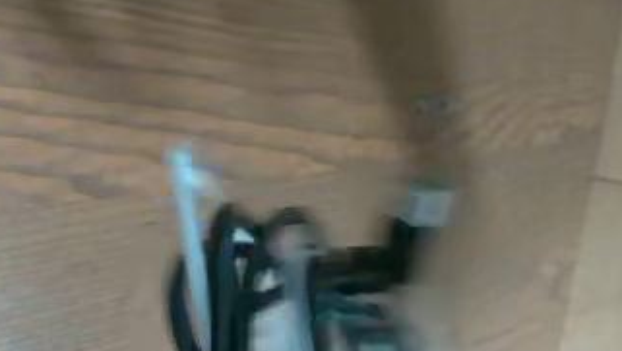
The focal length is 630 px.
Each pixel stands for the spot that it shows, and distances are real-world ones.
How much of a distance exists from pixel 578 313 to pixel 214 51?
0.841 metres

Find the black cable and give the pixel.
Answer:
(227,280)

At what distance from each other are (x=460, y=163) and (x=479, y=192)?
0.065 m

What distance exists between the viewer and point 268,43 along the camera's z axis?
1.199 ft

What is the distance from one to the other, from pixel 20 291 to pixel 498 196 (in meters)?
0.539

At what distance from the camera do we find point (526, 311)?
0.846m

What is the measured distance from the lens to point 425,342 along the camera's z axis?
24.47 inches

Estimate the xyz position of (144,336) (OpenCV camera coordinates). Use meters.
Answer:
(-0.090, 0.087, 0.332)

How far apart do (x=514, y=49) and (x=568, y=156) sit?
0.263 metres

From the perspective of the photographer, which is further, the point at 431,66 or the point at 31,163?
the point at 431,66

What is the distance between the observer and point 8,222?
0.256 metres

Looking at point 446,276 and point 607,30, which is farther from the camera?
point 607,30

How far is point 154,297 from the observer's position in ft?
1.089

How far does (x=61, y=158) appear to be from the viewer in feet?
0.890

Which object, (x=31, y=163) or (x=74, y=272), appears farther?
(x=74, y=272)

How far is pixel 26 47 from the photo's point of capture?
0.813 feet

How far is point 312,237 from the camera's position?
438mm

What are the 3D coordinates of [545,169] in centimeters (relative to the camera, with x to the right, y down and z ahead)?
(27.8, -0.7, 79.9)
